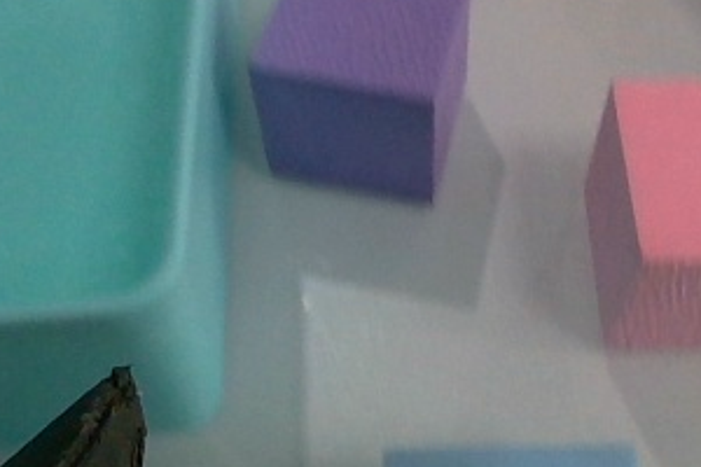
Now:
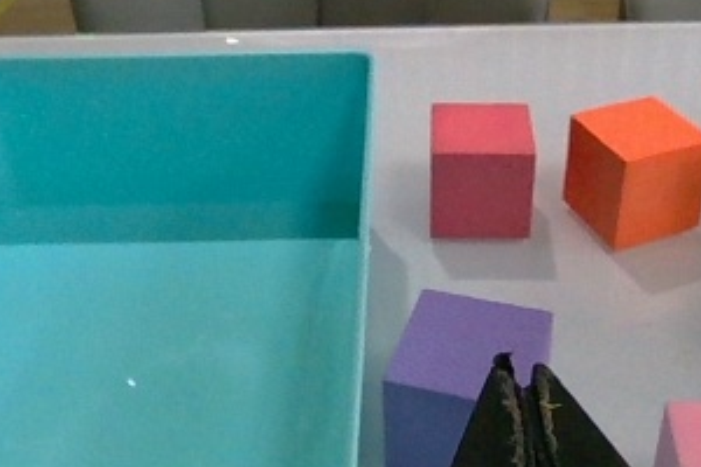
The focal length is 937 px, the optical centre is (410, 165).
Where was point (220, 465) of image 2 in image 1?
[65, 170]
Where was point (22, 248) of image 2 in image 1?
out of view
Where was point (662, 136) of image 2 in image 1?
out of view
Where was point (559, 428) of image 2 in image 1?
on the gripper
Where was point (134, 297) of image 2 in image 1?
out of view
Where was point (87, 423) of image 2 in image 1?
out of view
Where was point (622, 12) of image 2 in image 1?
out of view
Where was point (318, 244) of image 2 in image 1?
out of view
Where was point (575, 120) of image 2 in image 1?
out of view
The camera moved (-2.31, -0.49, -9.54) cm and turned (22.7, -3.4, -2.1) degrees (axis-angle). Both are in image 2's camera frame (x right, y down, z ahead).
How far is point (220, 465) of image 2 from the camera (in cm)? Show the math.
In image 1: (65, 170)
Lens distortion: small
Without the rotation = (65, 170) rotated by (-22.7, 3.4, 2.1) degrees = (95, 545)
Shift in x = 95 − 220 = -125 px
Pixels from centre = 95 − 410 = -315 px
Depth = (focal length × move right − pixels from centre × move ahead) / shift = (937 × (-2.31) − (-315) × (-9.54)) / (-125) = (-2164.47 − 3005.1) / (-125) = -5169.57 / (-125) = 41.4 cm
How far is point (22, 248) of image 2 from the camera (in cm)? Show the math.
In image 1: out of view, so can't triangulate
Depth by eye ≈ 54.8 cm
